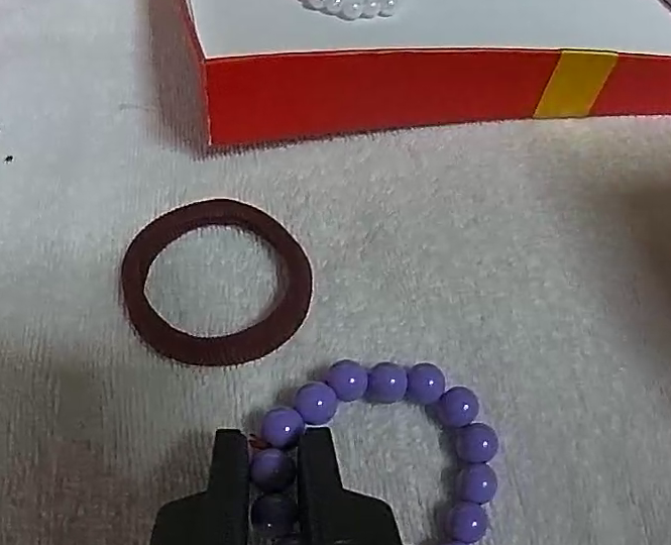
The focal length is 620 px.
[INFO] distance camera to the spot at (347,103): 18.4 centimetres.
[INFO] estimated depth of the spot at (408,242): 17.1 centimetres.
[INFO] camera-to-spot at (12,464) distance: 12.3 centimetres.
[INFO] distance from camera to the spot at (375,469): 13.3 centimetres.
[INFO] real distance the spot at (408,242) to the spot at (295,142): 5.1 centimetres.
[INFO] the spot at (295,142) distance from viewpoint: 19.3 centimetres.
